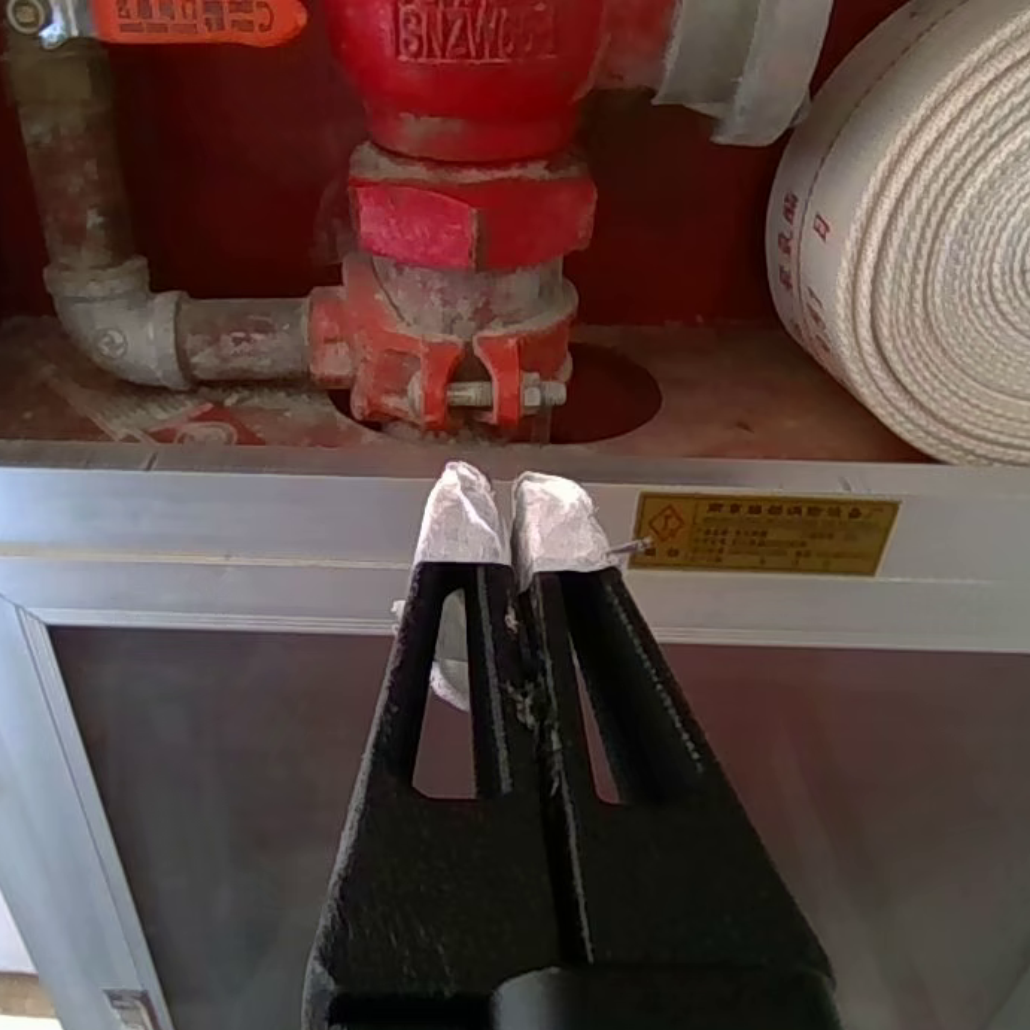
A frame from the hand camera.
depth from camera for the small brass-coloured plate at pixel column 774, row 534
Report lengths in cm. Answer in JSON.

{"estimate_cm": 35.3}

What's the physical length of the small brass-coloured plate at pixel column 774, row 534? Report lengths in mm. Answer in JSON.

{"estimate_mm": 92}

